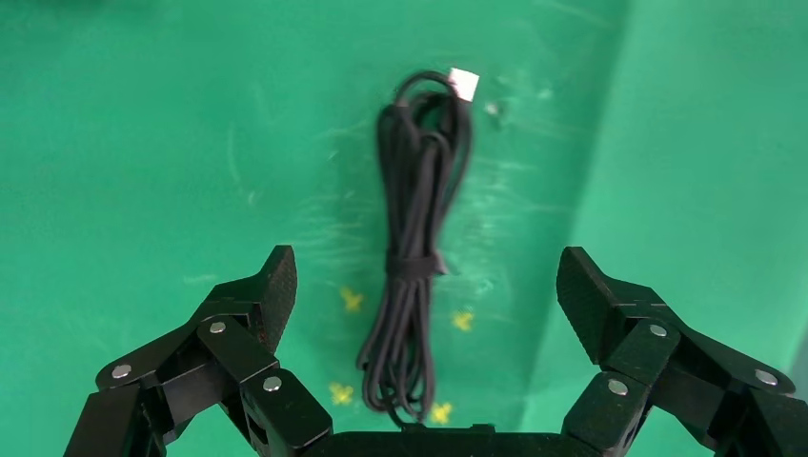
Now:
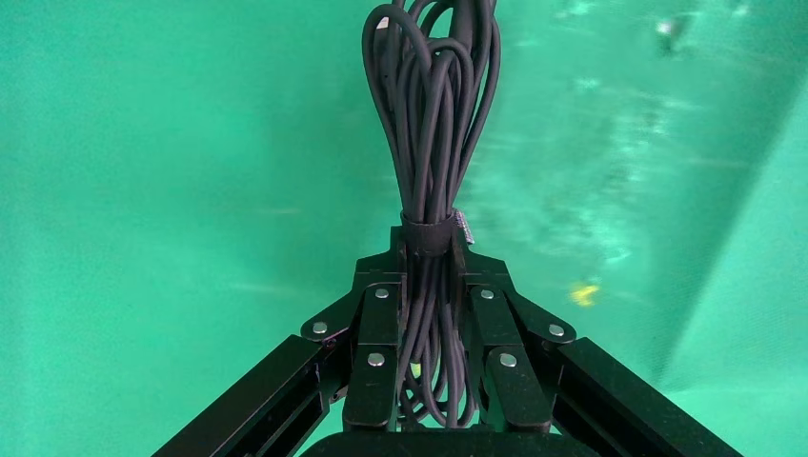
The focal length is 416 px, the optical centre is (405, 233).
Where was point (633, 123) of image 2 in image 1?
[479, 183]
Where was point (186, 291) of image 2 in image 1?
hidden
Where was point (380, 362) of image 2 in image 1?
on the gripper
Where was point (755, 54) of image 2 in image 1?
[560, 126]
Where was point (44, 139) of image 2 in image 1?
out of view
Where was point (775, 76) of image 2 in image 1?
[577, 141]
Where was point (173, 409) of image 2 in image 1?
out of view
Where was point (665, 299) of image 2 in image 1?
[527, 317]
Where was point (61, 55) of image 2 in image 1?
out of view
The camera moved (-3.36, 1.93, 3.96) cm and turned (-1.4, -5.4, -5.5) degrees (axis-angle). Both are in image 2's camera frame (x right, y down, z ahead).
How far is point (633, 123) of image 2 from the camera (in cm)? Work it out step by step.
Match in image 1: (479, 183)
Lens distortion: small
With the camera's turn undone = (479, 183) rotated by (1.4, 5.4, 5.5) degrees = (526, 181)
Disparity in x = 526 - 633 = -107 px
Pixels from centre = 526 - 405 = 121 px
Depth = (focal length × move right - pixels from centre × move ahead) / disparity = (416 × (-3.36) - 121 × 3.96) / (-107) = (-1397.76 - 479.16) / (-107) = -1876.92 / (-107) = 17.5 cm
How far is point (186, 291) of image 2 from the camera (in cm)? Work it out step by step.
Match in image 1: hidden, so can't triangulate
Estimated depth ≈ 21.6 cm
